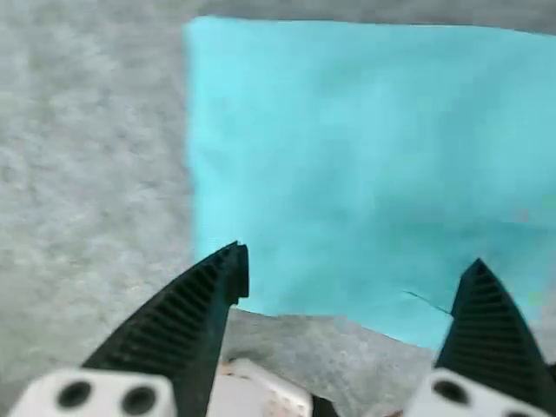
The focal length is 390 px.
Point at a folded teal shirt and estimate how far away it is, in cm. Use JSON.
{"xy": [347, 129], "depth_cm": 19.3}
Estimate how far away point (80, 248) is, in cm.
23.0
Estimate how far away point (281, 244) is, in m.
0.222
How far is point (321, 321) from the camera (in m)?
0.241
